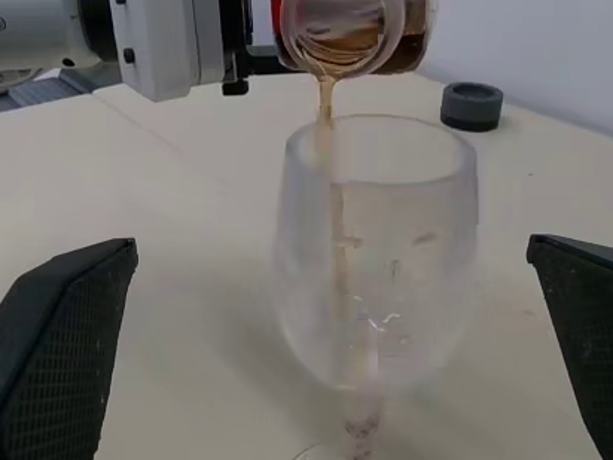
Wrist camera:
Is it more than 0.094 m from the camera to point (396,14)? Reply YES or NO.
=> YES
between point (609,331) and point (182,305) which is further from camera
=> point (182,305)
which of point (146,171) and point (115,43) does the camera see from farther away
=> point (146,171)
Estimate depth: point (170,96). Answer in m.
=> 0.223
Estimate the camera's range to point (43,384). Answer in m.
=> 0.065
